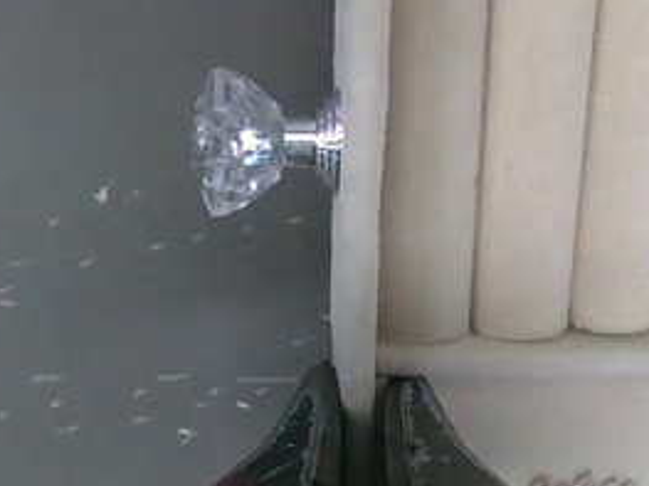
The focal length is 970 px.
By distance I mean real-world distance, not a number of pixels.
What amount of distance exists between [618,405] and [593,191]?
4.8cm

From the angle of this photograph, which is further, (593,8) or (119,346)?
(119,346)

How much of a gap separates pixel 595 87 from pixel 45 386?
0.128 metres

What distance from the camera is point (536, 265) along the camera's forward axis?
0.621 feet

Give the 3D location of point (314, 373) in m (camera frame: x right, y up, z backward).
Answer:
(-0.001, -0.019, -0.143)

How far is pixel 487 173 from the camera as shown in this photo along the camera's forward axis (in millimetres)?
185

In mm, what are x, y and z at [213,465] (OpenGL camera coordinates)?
(-25, -50, -221)

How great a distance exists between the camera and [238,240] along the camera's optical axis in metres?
0.207

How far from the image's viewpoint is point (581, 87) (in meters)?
0.180

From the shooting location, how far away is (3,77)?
0.188 meters

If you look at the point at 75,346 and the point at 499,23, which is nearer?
the point at 499,23

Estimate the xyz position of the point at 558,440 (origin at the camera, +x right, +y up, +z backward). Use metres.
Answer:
(0.050, -0.042, -0.202)

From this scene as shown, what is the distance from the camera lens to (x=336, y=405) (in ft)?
0.417

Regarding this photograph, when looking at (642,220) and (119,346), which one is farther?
(119,346)

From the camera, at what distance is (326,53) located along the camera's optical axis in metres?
0.198

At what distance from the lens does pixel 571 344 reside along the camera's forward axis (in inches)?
7.62

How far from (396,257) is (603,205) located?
0.139 ft

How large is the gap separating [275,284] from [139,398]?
1.51 inches

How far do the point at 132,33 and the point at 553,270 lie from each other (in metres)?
0.094

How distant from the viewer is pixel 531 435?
0.201 metres
